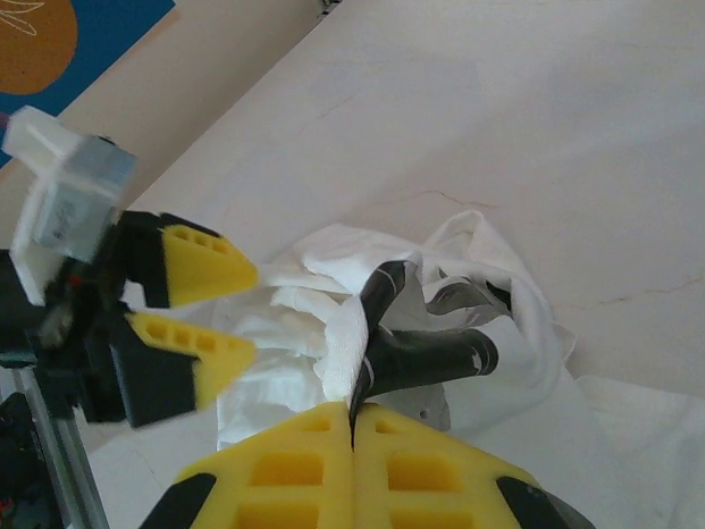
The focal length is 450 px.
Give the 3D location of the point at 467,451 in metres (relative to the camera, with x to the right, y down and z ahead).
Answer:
(0.018, 0.030, 0.071)

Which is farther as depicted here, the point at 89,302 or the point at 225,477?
the point at 89,302

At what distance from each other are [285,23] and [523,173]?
56.6 cm

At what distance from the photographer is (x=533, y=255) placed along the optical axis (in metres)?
0.341

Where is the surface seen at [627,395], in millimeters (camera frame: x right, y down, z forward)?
(166, 79, 267)

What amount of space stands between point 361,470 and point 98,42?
71.4 cm

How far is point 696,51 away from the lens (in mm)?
375

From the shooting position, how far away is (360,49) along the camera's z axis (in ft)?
1.982

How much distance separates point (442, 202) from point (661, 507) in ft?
0.870

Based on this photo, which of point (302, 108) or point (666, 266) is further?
point (302, 108)

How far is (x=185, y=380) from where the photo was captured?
0.206 metres

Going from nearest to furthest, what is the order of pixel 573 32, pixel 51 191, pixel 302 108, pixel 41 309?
pixel 51 191, pixel 41 309, pixel 573 32, pixel 302 108

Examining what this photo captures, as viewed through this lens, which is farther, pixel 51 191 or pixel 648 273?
pixel 648 273

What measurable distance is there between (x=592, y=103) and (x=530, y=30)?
14.1 cm

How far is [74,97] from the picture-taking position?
23.76 inches

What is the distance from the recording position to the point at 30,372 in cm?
53.1

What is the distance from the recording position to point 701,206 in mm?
308

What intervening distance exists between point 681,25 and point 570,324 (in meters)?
0.306

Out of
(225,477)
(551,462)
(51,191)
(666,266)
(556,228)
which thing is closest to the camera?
(225,477)

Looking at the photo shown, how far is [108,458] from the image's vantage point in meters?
0.411

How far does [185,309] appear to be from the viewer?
1.552 feet

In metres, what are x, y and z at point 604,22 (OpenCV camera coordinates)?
(0.249, -0.239, 0.438)

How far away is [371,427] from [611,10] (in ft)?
1.726
